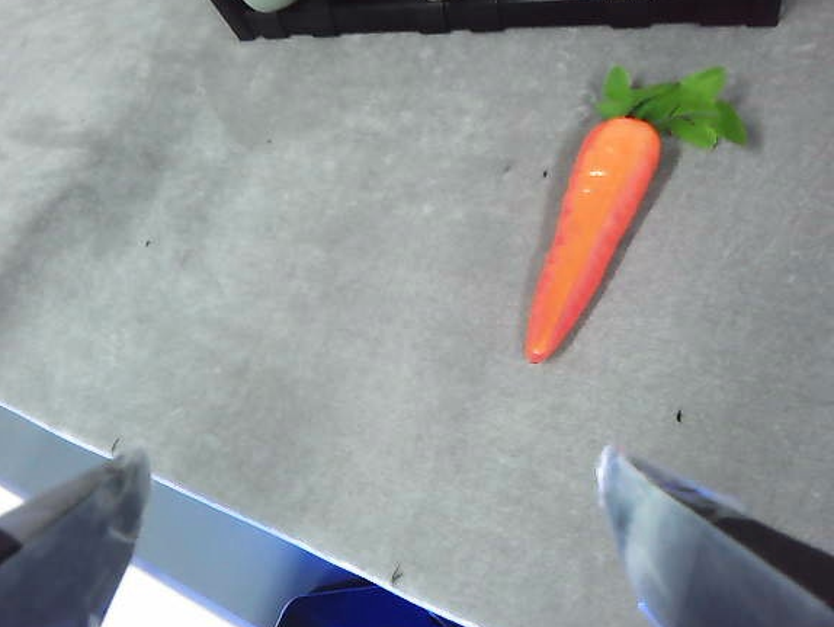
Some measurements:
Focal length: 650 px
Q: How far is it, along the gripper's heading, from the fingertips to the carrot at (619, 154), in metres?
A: 0.24 m
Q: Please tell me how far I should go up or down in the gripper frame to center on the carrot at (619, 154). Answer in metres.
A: up: 0.04 m
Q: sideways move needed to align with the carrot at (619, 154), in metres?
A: right: 0.13 m
